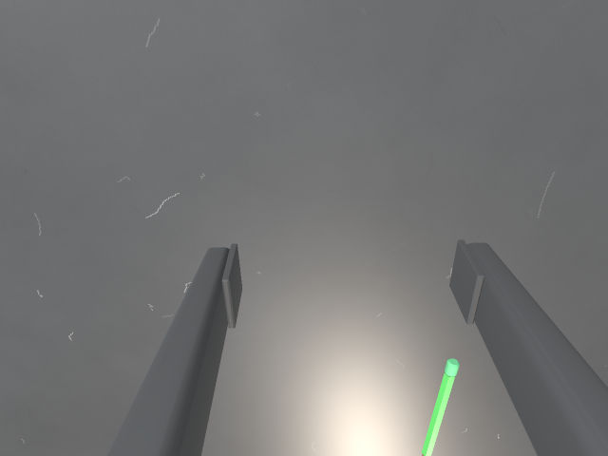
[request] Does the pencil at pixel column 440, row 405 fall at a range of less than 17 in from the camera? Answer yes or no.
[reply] Yes
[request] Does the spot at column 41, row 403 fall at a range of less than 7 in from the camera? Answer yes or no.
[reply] No
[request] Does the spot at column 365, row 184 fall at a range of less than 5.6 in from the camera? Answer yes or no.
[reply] No
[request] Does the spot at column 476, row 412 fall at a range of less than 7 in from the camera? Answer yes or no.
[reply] No
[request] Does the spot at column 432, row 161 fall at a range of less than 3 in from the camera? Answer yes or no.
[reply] No
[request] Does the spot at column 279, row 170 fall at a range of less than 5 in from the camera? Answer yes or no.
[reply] No
